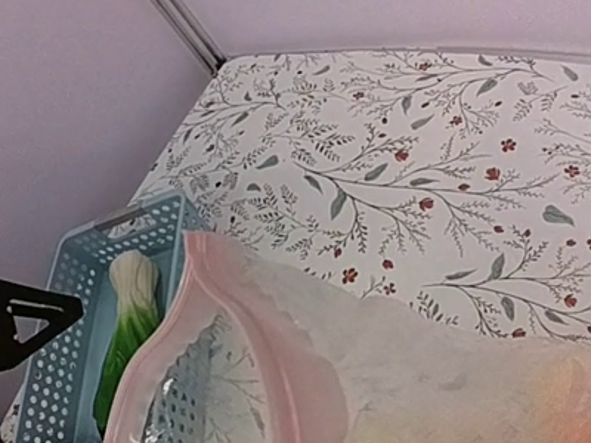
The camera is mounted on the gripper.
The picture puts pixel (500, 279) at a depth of 0.415 m.
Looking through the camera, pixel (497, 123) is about 0.508 m away.
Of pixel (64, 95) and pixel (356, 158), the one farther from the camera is pixel (64, 95).
